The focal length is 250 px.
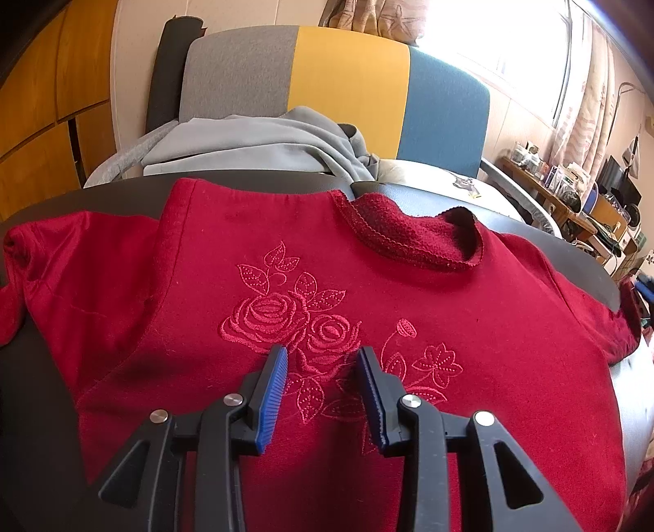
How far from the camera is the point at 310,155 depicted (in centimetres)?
53.4

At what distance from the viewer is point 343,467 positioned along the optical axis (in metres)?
0.09

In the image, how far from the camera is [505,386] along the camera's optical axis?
0.11m

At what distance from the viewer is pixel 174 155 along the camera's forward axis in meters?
0.47

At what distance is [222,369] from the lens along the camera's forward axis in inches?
4.27

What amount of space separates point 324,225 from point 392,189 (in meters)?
0.18

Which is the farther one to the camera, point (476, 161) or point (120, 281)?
point (476, 161)

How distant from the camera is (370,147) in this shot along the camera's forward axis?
2.412 ft

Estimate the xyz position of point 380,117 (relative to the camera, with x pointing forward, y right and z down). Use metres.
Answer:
(0.674, 0.194, -0.544)

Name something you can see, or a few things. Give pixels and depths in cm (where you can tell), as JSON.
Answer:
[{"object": "bright window", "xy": [510, 37]}, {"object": "dark round table", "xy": [41, 409]}, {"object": "grey garment", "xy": [254, 143], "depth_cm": 50.5}, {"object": "chair", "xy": [348, 82], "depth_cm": 60.1}]

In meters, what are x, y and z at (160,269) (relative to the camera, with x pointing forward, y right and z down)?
(0.127, -0.095, -0.009)

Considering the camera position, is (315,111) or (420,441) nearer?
(420,441)

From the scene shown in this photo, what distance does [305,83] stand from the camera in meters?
0.60

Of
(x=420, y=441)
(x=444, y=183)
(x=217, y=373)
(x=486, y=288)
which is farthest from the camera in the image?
(x=444, y=183)

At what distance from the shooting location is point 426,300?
156 mm

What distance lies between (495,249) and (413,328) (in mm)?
142

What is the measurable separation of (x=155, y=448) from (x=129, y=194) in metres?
0.34

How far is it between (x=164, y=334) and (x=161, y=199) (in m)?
0.22
